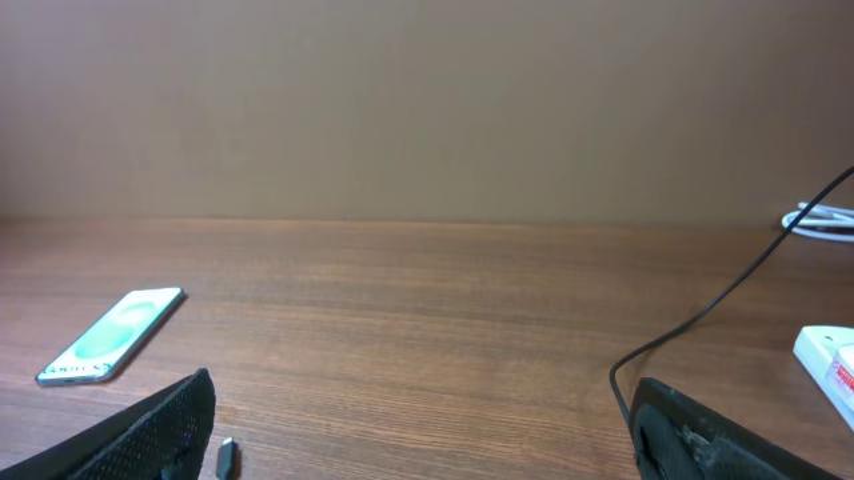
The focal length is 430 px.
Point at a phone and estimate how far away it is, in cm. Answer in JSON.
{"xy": [110, 335], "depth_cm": 42.7}
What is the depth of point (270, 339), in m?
0.415
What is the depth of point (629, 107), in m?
0.520
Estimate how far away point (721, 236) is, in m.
0.530
